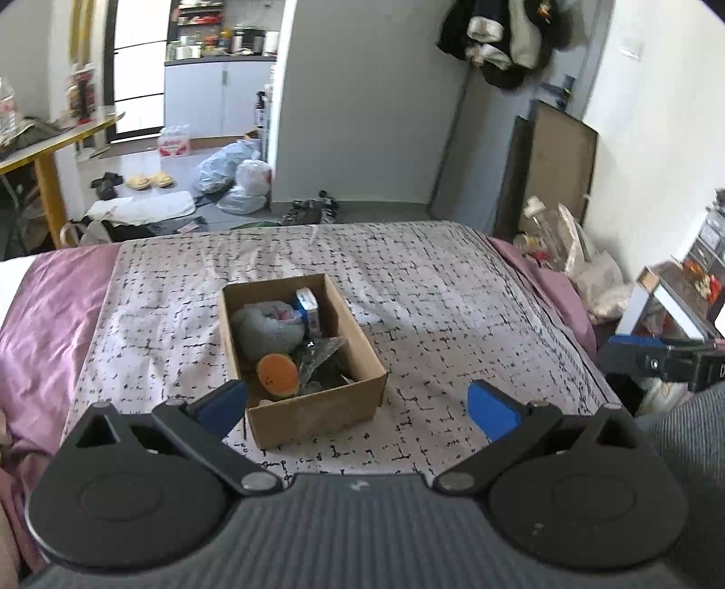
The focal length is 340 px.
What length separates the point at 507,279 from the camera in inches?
27.72

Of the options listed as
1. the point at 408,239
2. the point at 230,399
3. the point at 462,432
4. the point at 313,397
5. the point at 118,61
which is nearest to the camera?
the point at 230,399

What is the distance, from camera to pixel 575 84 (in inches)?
33.80

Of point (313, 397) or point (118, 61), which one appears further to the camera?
point (118, 61)

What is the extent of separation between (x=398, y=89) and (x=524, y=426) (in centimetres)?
172.6

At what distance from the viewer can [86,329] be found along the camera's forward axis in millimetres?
444

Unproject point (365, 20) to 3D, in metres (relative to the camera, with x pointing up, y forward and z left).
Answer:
(1.264, 1.117, -0.035)

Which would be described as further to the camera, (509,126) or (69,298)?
(509,126)

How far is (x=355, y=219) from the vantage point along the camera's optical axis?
5.620 ft

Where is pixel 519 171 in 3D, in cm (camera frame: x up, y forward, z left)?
(37.6, 83.5, -46.4)

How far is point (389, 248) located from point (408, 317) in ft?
0.693

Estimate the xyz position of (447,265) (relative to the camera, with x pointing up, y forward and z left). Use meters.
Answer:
(0.083, 0.723, -0.196)

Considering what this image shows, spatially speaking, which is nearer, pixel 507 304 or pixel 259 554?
pixel 259 554

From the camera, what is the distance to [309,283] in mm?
484

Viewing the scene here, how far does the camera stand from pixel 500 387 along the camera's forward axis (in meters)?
0.491

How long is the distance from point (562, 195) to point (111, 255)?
127.9cm

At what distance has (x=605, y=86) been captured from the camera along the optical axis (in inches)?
29.47

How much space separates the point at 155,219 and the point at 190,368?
1.392 metres

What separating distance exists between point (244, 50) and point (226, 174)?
138.9 centimetres

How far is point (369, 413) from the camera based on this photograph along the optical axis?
1.277 feet

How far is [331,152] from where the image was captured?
1.565 meters

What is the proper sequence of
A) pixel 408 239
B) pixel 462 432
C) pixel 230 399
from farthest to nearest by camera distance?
pixel 408 239 > pixel 462 432 > pixel 230 399

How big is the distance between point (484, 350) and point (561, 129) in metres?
0.794
